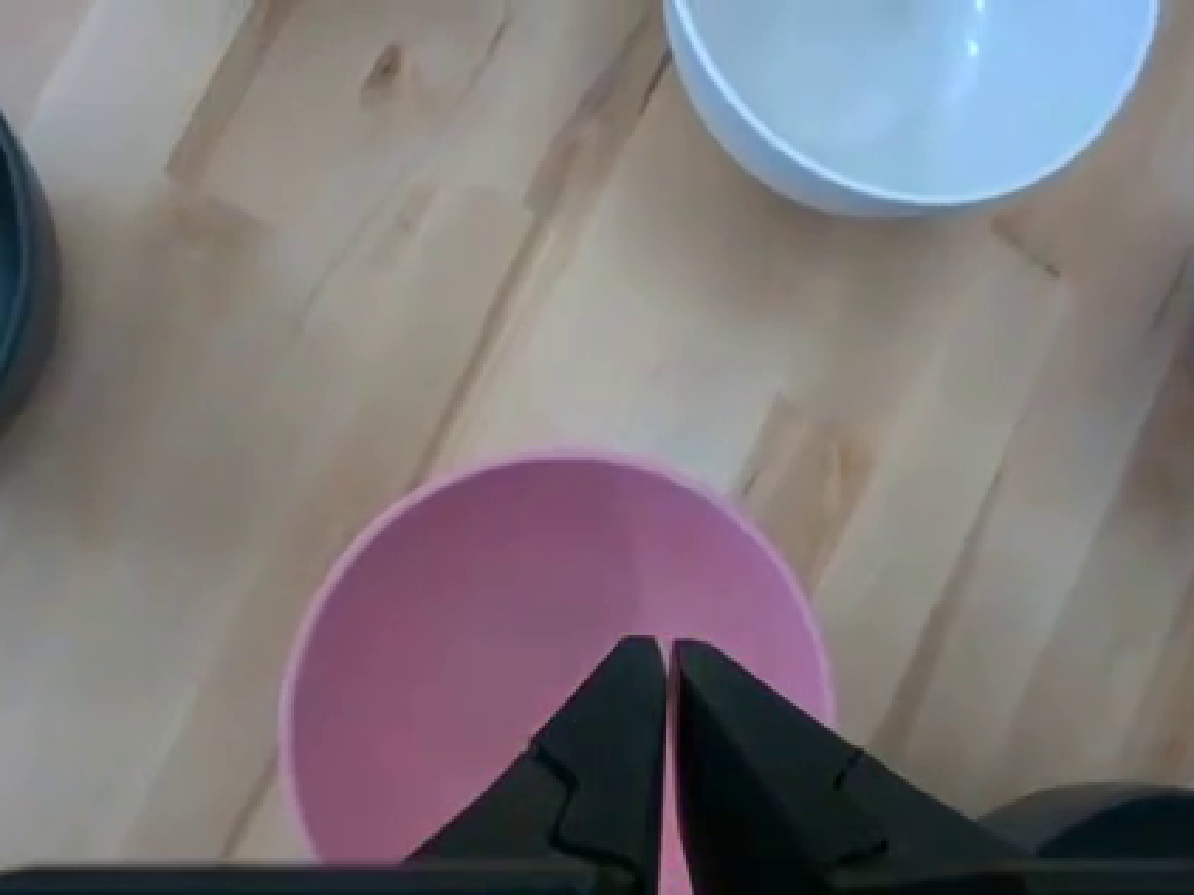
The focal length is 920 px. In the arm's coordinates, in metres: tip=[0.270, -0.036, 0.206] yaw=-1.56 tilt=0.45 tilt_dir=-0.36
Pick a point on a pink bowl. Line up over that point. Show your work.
Pink bowl: pixel (495, 650)
Where the gripper would land: (512, 618)
Offset right in the picture ~ -0.006 m
Offset up in the picture ~ -0.011 m
Picture right, in the arm's axes = (cos(yaw), sin(yaw)) = (cos(-1.56), sin(-1.56)) = (0.011, -1.000)
Picture up, in the arm's axes = (-sin(yaw), cos(yaw)) = (1.000, 0.011)
Move = offset right * picture right + offset up * picture up = -0.006 * (0.011, -1.000) + (-0.011) * (1.000, 0.011) = (-0.011, 0.006) m
Goal = tip + move = (0.270, -0.036) + (-0.011, 0.006) = (0.259, -0.030) m
Length of the move = sqrt((-0.011)**2 + 0.006**2) = 0.013 m
Lined up to begin with (within 0.02 m)? 0.013 < 0.02, so yes
